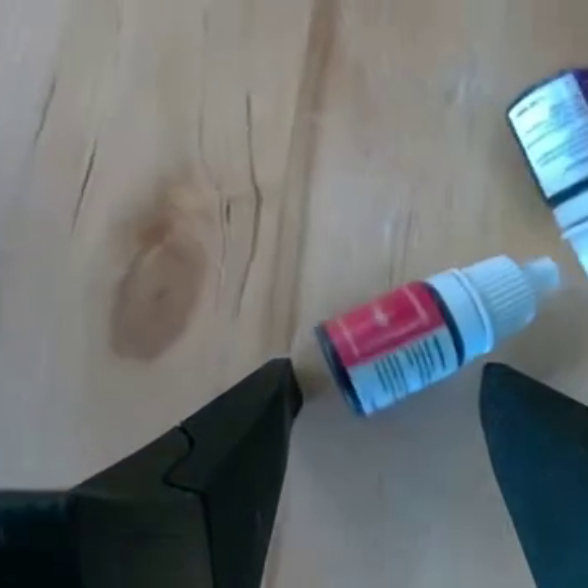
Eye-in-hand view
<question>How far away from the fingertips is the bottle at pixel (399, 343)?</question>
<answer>Approx. 2 centimetres</answer>
